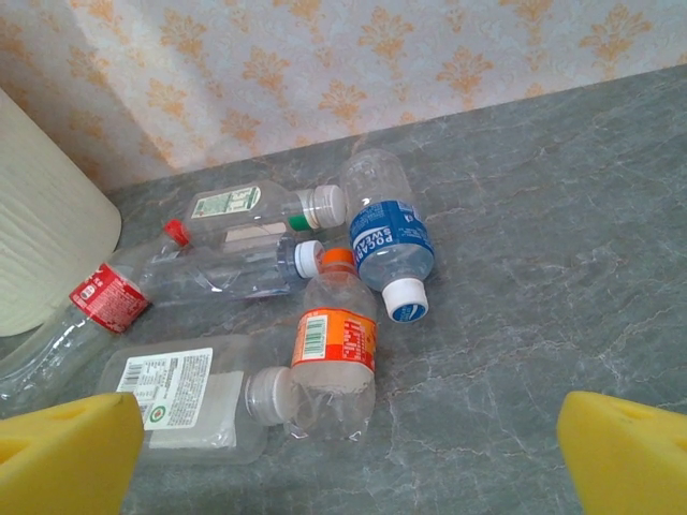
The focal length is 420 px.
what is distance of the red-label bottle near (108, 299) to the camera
Roughly 0.404 m
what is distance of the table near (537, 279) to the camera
Roughly 0.322 m
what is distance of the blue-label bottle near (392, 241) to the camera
Roughly 0.311 m
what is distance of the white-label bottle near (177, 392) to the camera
Roughly 0.310 m
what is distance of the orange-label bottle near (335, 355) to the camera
Roughly 0.278 m
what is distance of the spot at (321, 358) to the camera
Roughly 0.278 m
